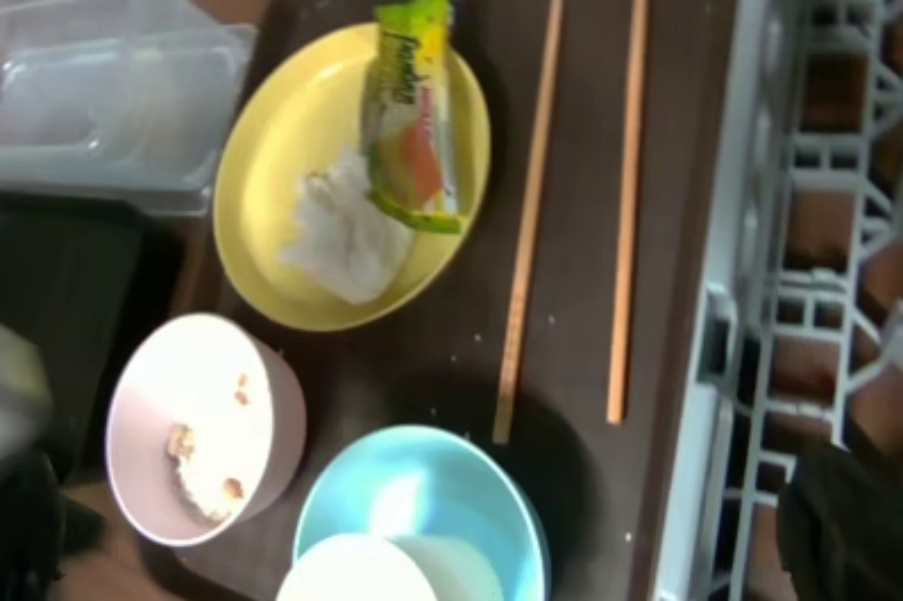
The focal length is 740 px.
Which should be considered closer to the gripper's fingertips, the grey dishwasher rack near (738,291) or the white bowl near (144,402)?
The grey dishwasher rack
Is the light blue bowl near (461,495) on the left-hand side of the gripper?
No
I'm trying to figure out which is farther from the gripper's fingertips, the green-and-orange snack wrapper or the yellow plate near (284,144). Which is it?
The yellow plate
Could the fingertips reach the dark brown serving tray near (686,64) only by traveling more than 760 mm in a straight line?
No
